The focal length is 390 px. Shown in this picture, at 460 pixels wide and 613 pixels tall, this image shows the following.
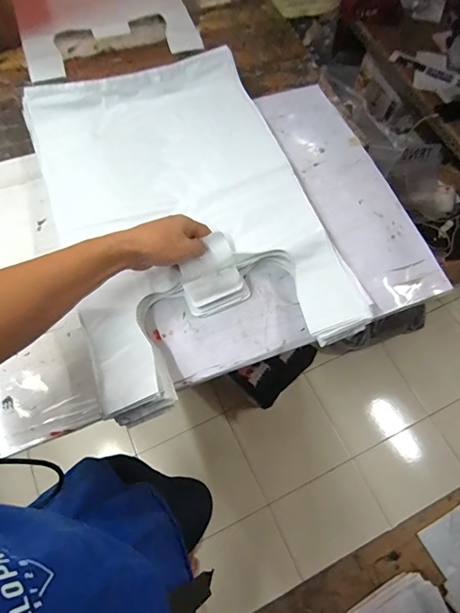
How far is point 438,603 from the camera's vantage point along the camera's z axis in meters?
1.016

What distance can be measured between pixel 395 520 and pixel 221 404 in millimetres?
622

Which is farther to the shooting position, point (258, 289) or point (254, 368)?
point (254, 368)

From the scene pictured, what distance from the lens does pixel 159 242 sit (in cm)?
43.6

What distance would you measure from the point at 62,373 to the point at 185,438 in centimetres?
81.1

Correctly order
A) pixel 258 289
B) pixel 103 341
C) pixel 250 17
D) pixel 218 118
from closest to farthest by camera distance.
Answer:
pixel 103 341 → pixel 258 289 → pixel 218 118 → pixel 250 17

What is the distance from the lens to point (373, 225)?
0.614m

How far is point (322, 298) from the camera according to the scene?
505mm

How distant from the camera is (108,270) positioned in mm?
420

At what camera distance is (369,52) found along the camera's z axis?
1.778 m

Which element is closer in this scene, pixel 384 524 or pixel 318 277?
pixel 318 277

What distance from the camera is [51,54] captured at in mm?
778

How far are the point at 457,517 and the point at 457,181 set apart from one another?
1170 mm

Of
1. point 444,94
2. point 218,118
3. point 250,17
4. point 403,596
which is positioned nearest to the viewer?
point 218,118

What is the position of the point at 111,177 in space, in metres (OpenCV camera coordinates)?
(-0.186, -0.202, 0.613)

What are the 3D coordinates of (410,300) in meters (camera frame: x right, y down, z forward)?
(0.266, -0.009, 0.576)

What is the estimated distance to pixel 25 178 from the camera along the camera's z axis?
2.089 feet

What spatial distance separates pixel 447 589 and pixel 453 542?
124mm

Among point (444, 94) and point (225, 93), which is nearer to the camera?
point (225, 93)

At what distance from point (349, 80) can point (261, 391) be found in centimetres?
152.5

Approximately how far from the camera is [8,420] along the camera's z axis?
0.485m

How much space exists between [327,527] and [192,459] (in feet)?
1.491

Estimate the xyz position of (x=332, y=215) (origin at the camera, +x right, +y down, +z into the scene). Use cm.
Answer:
(16.3, -14.5, 62.3)
